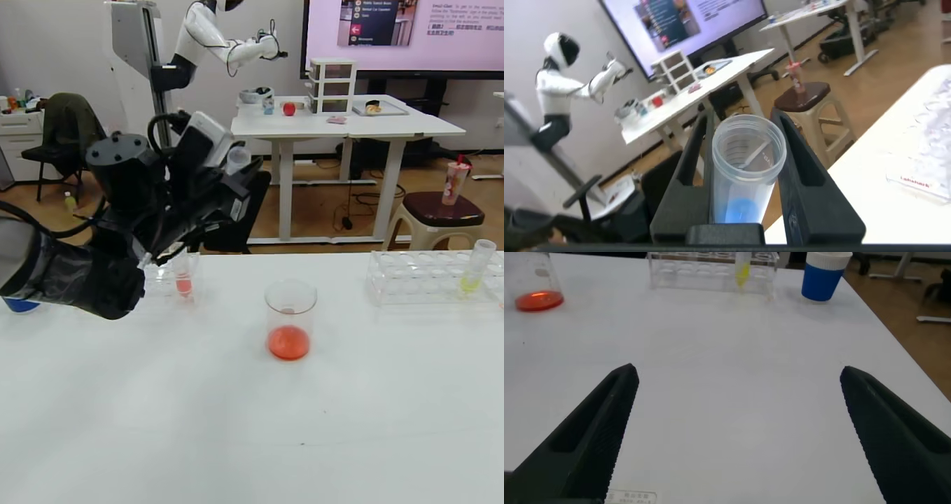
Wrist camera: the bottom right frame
Measured from the camera, the closer of the point at (728, 344) and the point at (918, 353) is the point at (728, 344).
Comparing the point at (762, 291) with the point at (537, 320), the nearer to the camera is the point at (537, 320).
A string stretched from the point at (792, 258) to the point at (918, 353) would measure 1799 millimeters.
The distance from the camera to the point at (741, 439) comes out to 267 millimeters.
The estimated depth of the point at (792, 258) from the camera is 3010 millimeters.
In camera coordinates, the point at (773, 422) has a depth of 287 millimeters.
